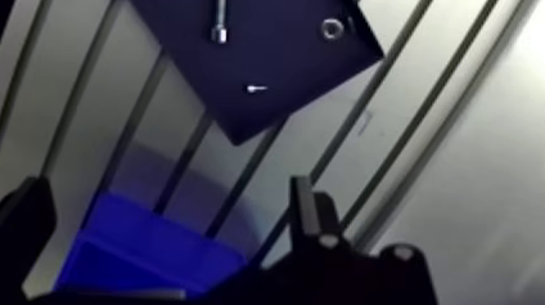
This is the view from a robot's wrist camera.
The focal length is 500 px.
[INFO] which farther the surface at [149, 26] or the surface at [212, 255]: The surface at [212, 255].
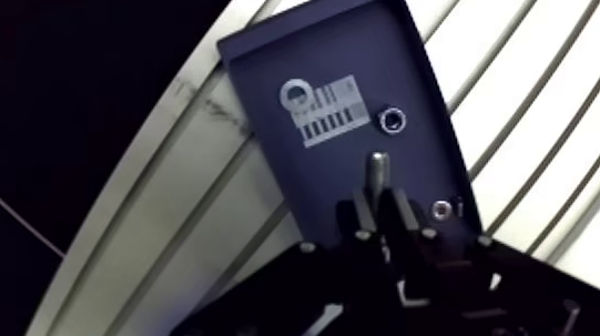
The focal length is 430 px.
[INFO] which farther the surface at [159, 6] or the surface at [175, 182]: The surface at [159, 6].
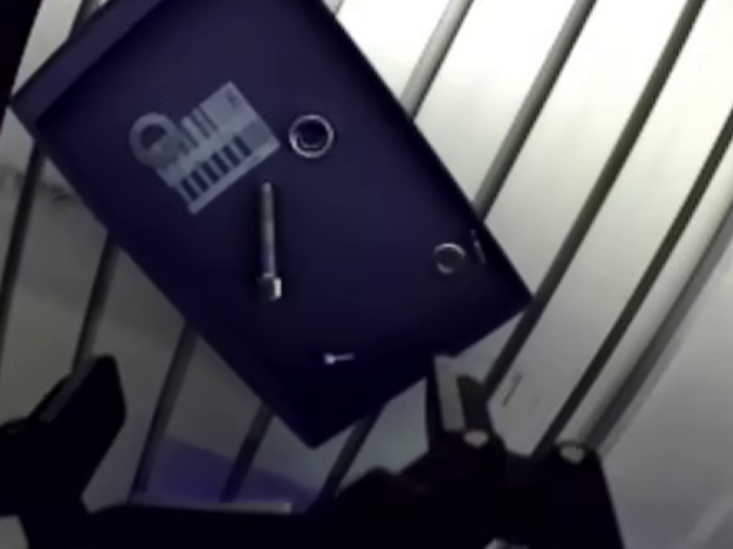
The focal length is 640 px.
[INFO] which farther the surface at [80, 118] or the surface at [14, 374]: The surface at [14, 374].
